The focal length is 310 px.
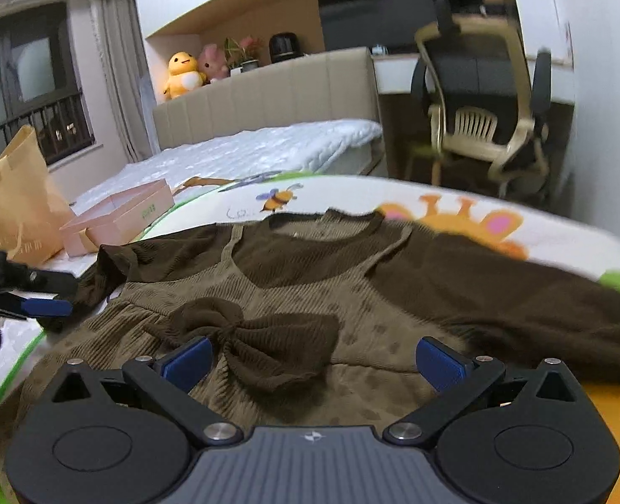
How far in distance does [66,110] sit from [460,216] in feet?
9.731

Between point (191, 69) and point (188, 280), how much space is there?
7.011ft

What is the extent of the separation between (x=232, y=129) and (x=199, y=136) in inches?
10.73

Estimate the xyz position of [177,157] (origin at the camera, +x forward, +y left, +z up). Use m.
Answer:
(1.394, 0.644, 0.466)

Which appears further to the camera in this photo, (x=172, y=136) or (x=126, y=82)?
(x=126, y=82)

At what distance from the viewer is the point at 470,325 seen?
0.175 meters

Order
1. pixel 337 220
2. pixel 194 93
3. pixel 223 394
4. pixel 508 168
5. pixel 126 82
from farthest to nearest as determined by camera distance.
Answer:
pixel 126 82 > pixel 194 93 > pixel 508 168 > pixel 337 220 > pixel 223 394

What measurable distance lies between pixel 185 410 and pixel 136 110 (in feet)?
9.977

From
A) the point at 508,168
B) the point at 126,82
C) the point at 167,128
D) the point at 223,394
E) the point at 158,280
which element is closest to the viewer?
the point at 223,394

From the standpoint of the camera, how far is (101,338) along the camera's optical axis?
0.755 feet

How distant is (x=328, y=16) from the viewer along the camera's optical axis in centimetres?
145.4

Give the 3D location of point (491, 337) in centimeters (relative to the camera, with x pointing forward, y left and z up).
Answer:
(16.1, -10.8, -5.0)

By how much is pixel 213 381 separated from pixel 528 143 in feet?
3.658

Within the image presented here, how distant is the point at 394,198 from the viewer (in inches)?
16.24

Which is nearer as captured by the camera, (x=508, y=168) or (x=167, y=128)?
(x=508, y=168)

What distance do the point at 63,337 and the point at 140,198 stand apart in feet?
1.184

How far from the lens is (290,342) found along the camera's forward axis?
0.200m

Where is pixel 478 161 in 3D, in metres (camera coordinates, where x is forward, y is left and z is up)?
(1.033, -0.632, 0.350)

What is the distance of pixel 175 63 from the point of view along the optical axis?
1754mm

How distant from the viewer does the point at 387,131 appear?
142.5 centimetres

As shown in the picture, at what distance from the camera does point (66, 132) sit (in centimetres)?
192.2

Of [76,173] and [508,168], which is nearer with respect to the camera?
[508,168]

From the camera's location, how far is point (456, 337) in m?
0.173
